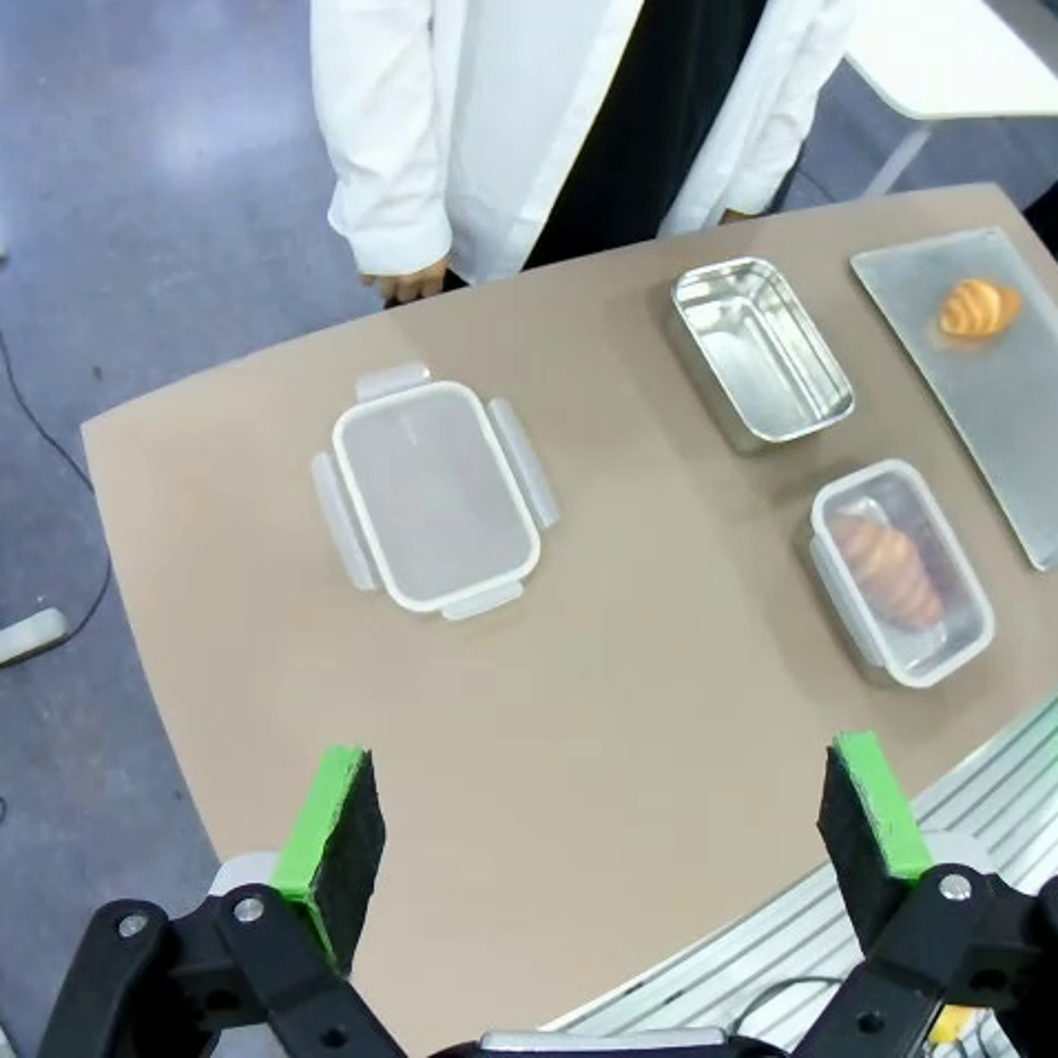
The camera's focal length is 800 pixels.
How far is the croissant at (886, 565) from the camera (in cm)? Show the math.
Physical size ≈ 11.7 cm
Edge pixels: (862, 516), (919, 629)
Size in the image = √((919 - 862)² + (629 - 516)²) = 127 px
Distance = focal length · physical size / size in the image = 800 · 11.7 / 127 = 73.7 cm
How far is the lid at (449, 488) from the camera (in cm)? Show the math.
Physical size ≈ 12.9 cm
Edge pixels: (362, 523), (508, 465)
Size in the image = √((508 - 362)² + (523 - 465)²) = 157 px
Distance = focal length · physical size / size in the image = 800 · 12.9 / 157 = 65.7 cm
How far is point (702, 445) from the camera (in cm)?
72.0
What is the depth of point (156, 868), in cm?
120.2
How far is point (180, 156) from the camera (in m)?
1.681
